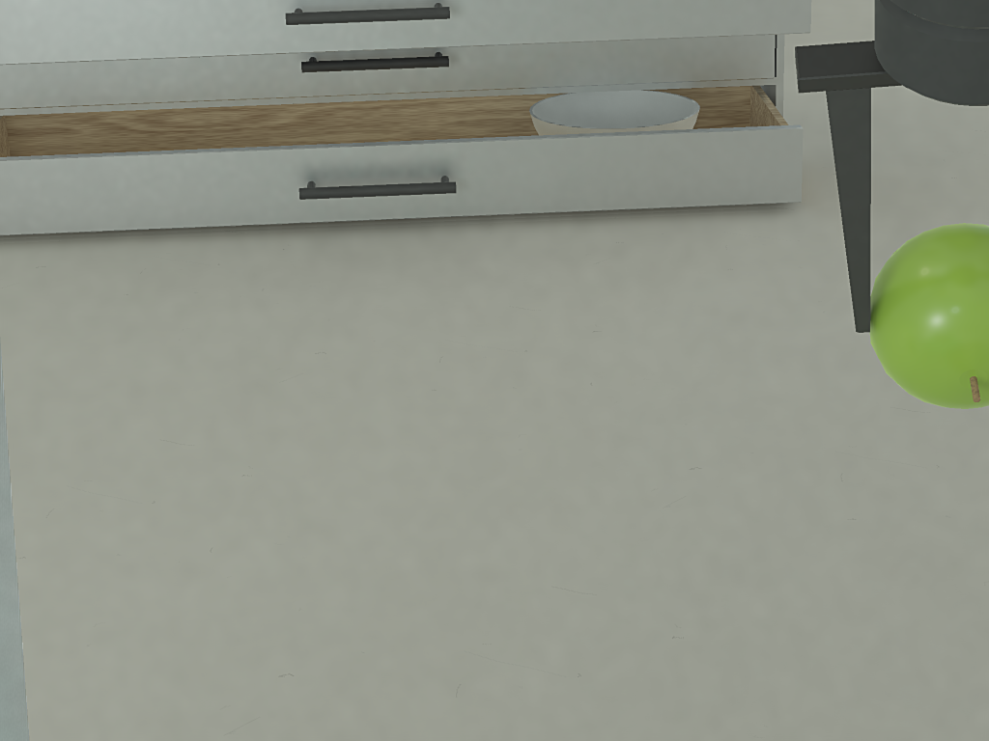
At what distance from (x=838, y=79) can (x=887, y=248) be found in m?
1.285

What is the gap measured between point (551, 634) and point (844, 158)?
0.598 meters

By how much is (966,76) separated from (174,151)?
56.84 inches

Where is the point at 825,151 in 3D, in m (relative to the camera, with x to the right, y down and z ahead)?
(0.356, -0.235, 2.241)

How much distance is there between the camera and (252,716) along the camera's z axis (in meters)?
1.146

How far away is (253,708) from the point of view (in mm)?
1154

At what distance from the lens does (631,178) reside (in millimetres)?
2012

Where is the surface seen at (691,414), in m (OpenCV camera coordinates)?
(0.146, 0.033, 1.543)

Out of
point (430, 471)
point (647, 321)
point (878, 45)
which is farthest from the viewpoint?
point (647, 321)

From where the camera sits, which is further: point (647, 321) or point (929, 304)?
point (647, 321)

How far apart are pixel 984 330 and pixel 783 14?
1269mm

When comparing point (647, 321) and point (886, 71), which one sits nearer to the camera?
point (886, 71)

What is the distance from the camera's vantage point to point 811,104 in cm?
244.5

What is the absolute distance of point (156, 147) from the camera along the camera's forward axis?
2.244m

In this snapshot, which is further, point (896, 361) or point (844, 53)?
point (896, 361)

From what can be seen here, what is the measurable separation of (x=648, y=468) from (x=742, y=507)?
9.0 cm

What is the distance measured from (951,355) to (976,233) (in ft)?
0.147

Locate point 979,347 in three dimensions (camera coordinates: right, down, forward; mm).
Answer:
(166, -8, 711)

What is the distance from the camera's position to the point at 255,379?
1641mm

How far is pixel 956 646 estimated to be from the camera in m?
1.195

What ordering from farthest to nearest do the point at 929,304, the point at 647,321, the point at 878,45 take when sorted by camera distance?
the point at 647,321, the point at 929,304, the point at 878,45

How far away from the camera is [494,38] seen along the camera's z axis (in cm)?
193.0

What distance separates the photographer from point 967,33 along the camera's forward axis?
2.007 feet
